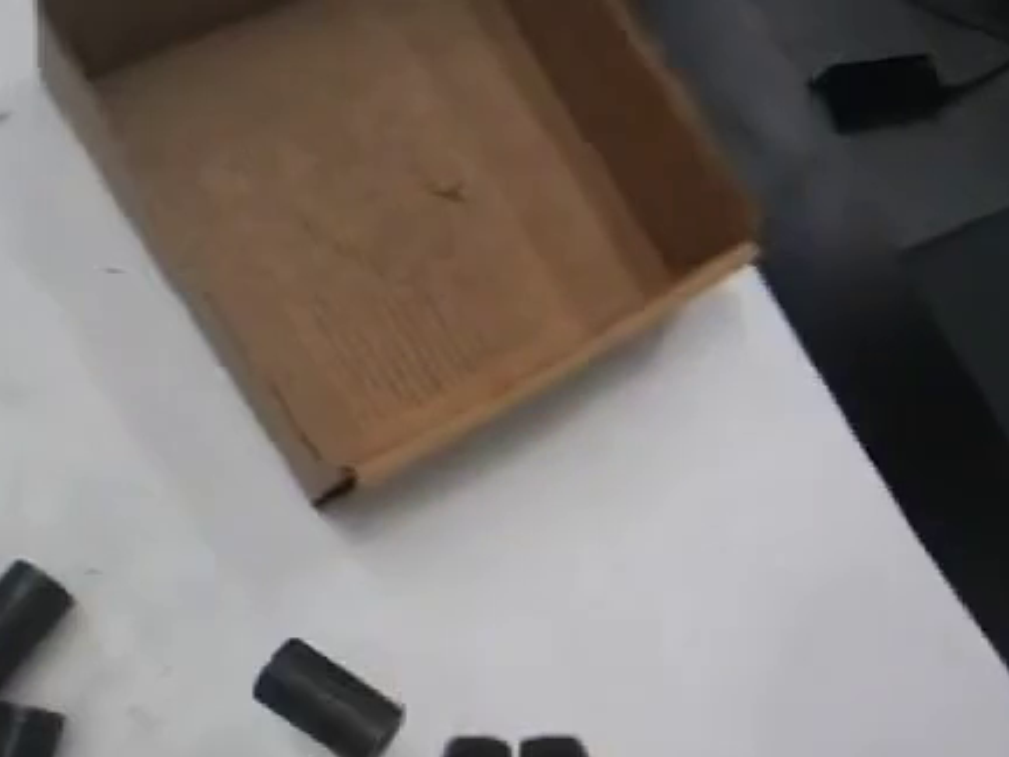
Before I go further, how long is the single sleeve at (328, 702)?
39 mm
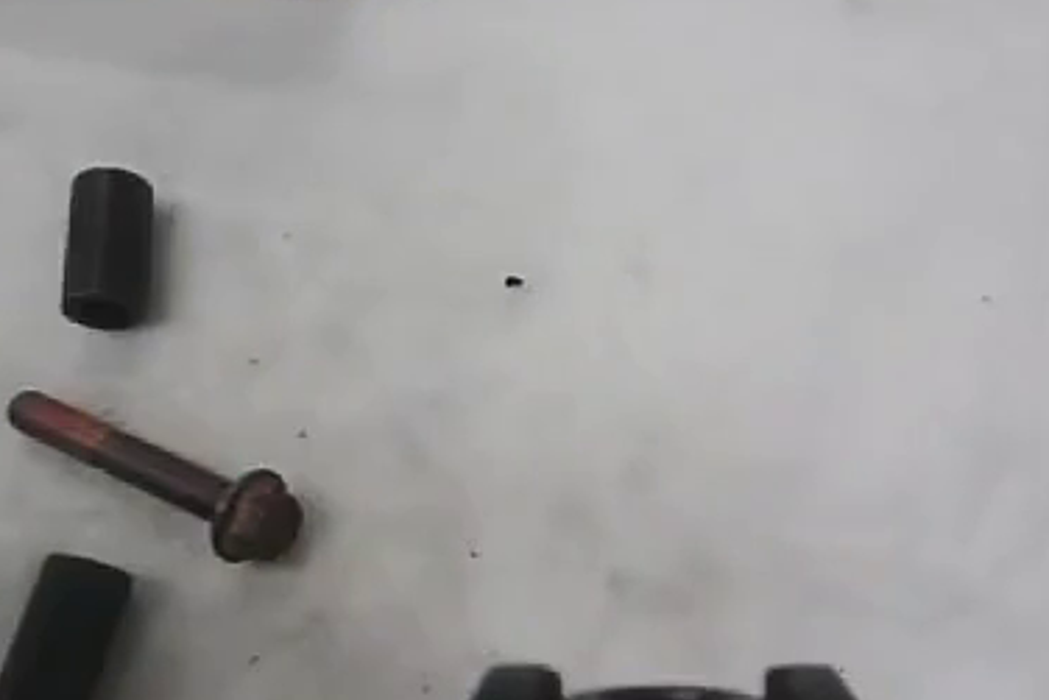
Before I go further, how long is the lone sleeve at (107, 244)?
38 mm
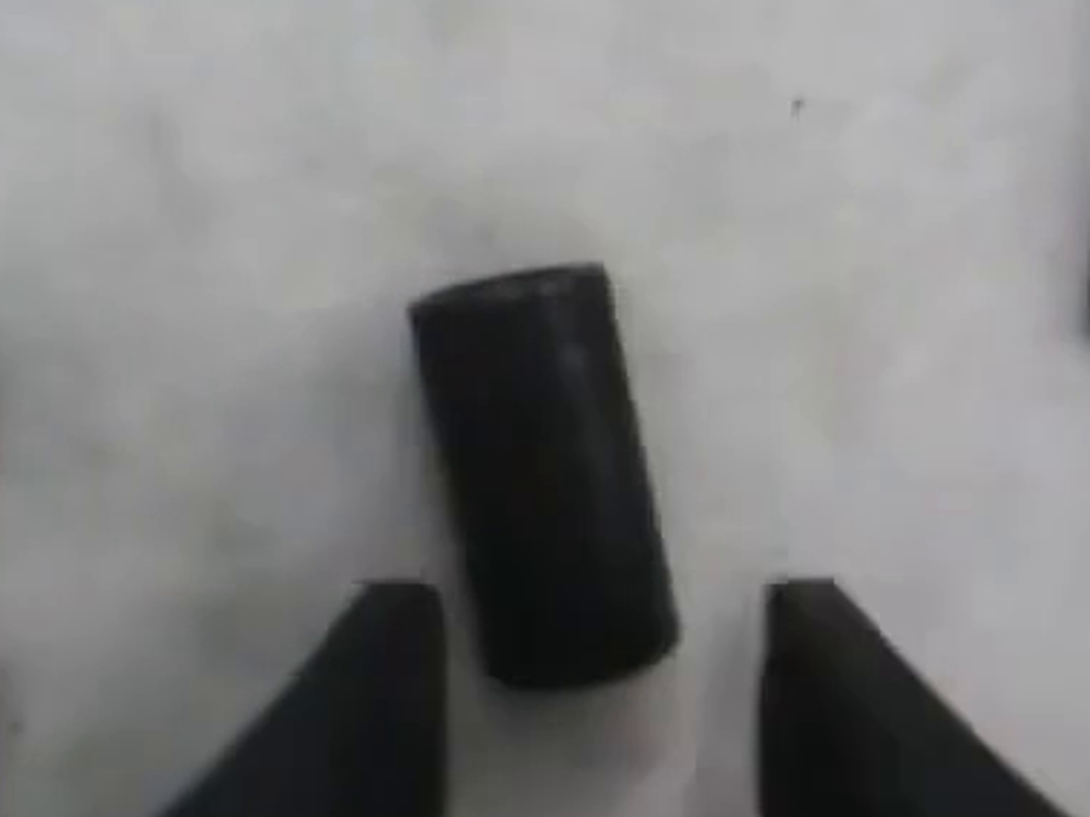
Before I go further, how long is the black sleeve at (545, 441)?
36 mm
